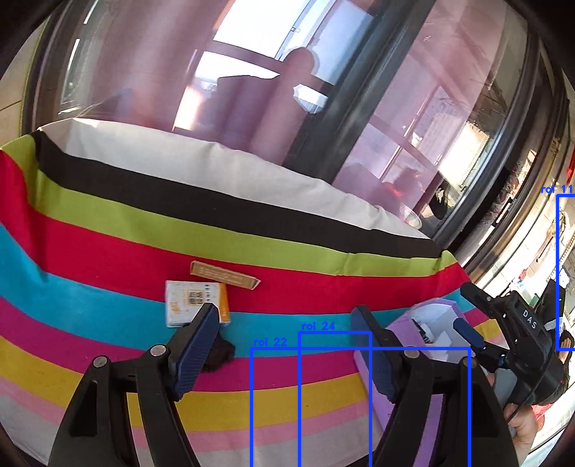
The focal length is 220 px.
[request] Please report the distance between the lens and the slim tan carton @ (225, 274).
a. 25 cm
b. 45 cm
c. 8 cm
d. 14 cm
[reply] a
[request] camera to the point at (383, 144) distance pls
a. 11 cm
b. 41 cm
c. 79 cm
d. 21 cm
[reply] b
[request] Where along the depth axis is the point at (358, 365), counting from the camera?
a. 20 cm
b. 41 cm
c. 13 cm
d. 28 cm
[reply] d
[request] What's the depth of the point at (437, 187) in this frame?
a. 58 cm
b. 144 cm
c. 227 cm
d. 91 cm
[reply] a
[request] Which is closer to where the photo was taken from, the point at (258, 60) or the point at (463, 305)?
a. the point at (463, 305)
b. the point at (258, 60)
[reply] b
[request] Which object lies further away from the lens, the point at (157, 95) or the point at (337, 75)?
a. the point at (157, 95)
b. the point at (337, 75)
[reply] a
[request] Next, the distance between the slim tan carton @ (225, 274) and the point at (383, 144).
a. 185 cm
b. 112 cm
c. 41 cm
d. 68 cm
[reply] c
